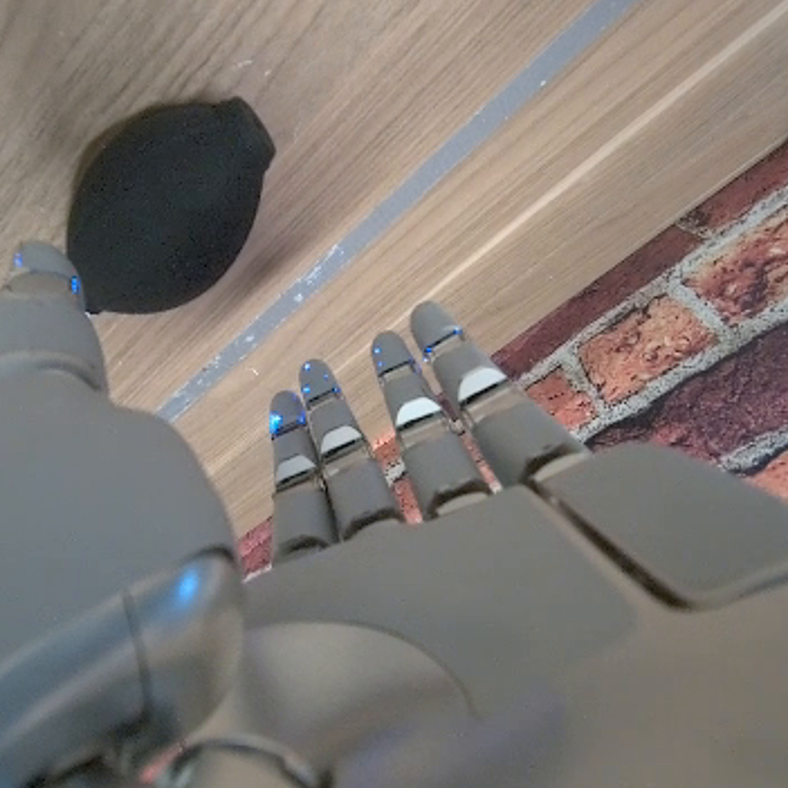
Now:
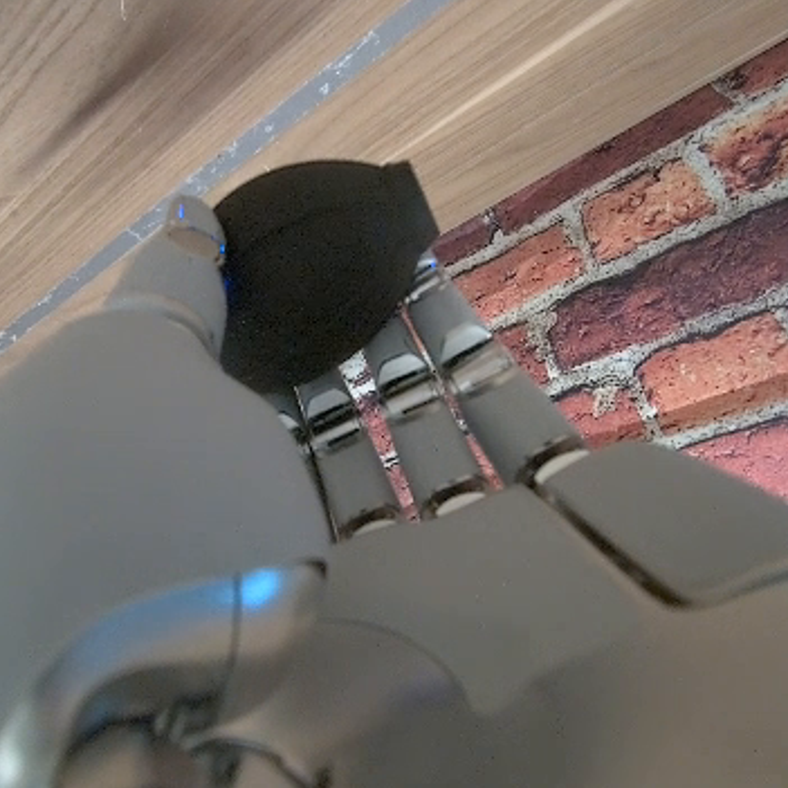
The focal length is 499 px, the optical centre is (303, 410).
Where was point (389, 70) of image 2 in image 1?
[359, 271]
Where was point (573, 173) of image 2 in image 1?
[561, 319]
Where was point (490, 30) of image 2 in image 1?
[449, 223]
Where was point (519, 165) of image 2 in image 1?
[505, 321]
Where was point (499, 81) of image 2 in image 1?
[468, 260]
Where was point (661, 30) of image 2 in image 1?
[614, 193]
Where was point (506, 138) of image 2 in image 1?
[486, 302]
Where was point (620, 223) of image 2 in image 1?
[621, 362]
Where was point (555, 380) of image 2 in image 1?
hidden
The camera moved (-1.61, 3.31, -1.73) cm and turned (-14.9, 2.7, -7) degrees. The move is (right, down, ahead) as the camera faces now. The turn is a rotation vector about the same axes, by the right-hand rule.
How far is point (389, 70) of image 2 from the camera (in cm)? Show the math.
Match in image 1: (359, 271)
Lens distortion: small, but non-square pixels can throw off triangulation
Estimated depth ≈ 28.4 cm
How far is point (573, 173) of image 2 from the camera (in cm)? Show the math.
Match in image 1: (561, 319)
Lens distortion: small, but non-square pixels can throw off triangulation
Estimated depth ≈ 45.0 cm
